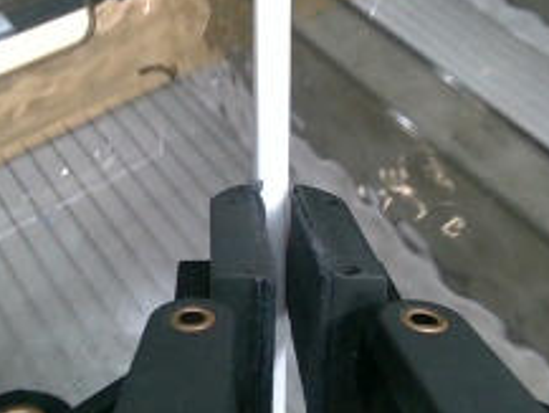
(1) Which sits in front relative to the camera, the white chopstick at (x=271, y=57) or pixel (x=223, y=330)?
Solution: Pixel (x=223, y=330)
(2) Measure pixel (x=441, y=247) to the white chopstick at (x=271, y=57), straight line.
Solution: 103mm
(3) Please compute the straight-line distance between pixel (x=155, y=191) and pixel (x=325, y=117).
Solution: 80mm
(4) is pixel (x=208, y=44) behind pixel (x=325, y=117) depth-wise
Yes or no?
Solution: Yes
